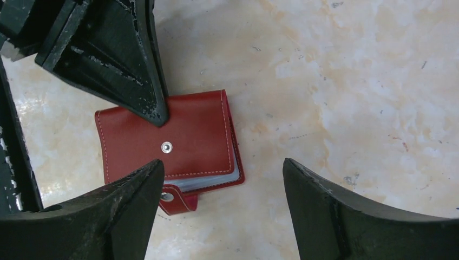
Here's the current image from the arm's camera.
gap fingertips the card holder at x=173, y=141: 53 mm
